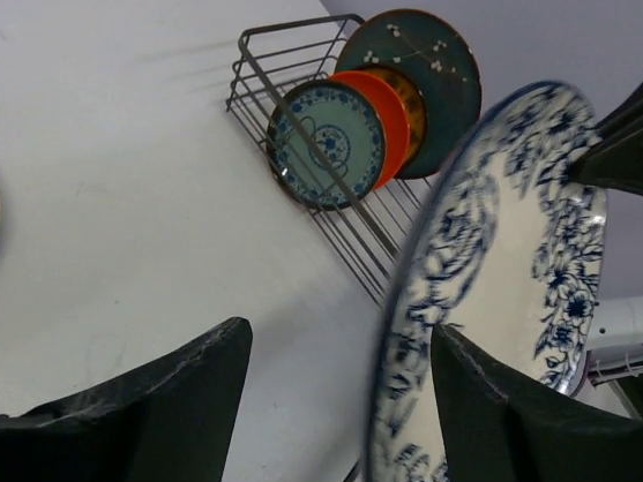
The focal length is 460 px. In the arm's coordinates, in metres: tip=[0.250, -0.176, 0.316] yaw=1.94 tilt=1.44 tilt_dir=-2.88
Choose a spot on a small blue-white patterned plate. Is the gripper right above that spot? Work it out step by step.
Small blue-white patterned plate: pixel (338, 118)
Going straight down, the gripper lands at: (122, 451)
Offset right in the picture ≈ 0.121 m
Offset up in the picture ≈ 0.366 m
Picture right, in the arm's axes = (cos(yaw), sin(yaw)) = (cos(1.94), sin(1.94)) = (-0.361, 0.933)
Picture up, in the arm's axes = (-sin(yaw), cos(yaw)) = (-0.933, -0.361)
Move = offset right × picture right + offset up × picture up = 0.121 × (-0.361, 0.933) + 0.366 × (-0.933, -0.361) = (-0.385, -0.019) m
Goal = tip + move = (0.250, -0.176) + (-0.385, -0.019) = (-0.135, -0.195) m
Distance to move = √((-0.385)² + (-0.019)²) = 0.385 m
Lined up (within 0.02 m)? 0.385 ≥ 0.02, so no
